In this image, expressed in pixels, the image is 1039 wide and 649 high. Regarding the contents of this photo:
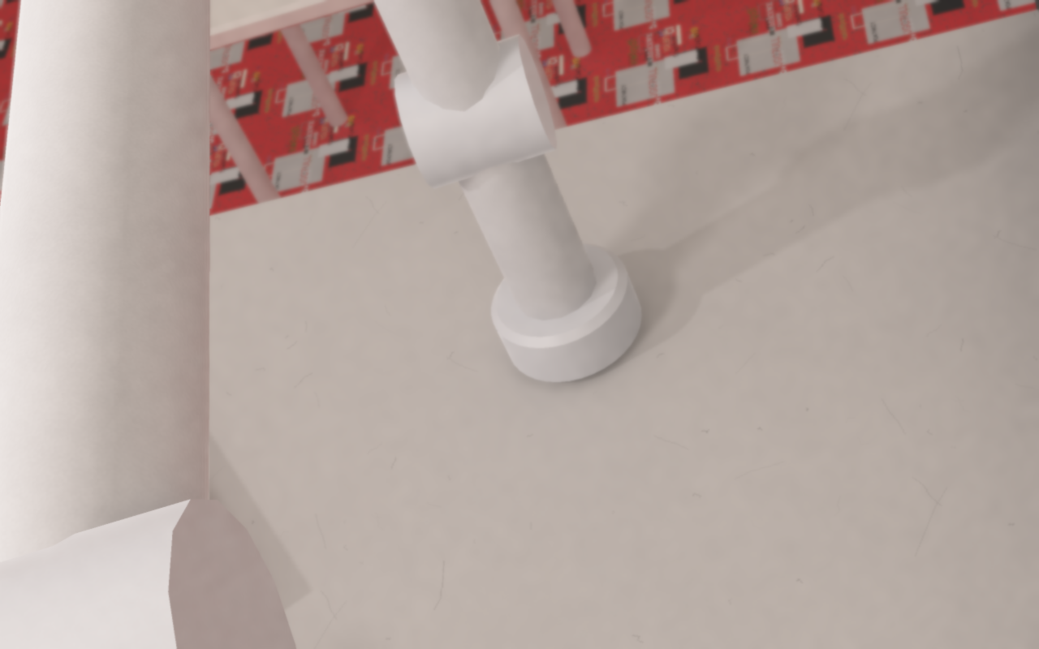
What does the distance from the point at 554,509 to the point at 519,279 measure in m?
0.12

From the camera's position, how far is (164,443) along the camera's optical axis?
0.34m

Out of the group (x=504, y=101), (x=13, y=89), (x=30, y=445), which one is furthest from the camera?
(x=504, y=101)

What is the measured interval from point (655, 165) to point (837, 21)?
1.54 m

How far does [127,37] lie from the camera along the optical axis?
0.40m

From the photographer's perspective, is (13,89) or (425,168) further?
(425,168)

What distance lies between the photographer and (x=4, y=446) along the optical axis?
0.33m

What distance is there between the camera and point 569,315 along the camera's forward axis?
94.1 centimetres

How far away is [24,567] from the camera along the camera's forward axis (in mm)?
310

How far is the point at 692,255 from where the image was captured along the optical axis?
0.99m

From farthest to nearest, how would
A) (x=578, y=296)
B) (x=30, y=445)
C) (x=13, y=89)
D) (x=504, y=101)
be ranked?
(x=578, y=296) > (x=504, y=101) > (x=13, y=89) > (x=30, y=445)

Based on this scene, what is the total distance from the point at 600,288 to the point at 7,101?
2.35 m

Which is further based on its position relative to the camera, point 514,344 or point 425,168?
point 514,344

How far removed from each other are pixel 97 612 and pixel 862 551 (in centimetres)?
57.9

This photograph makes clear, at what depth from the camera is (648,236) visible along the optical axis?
101.5cm

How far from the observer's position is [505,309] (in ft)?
3.15

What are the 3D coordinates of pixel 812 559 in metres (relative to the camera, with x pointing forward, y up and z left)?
(0.832, -0.107, -0.133)

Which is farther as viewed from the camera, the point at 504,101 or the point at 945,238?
the point at 945,238

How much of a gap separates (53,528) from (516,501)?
60.4 centimetres

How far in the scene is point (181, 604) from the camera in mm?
297

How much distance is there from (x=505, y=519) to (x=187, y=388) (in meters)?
0.56

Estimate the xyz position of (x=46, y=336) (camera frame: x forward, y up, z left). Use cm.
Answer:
(34.7, -0.2, 8.9)

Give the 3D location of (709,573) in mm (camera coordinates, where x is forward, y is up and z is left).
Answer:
(845, -115, -88)
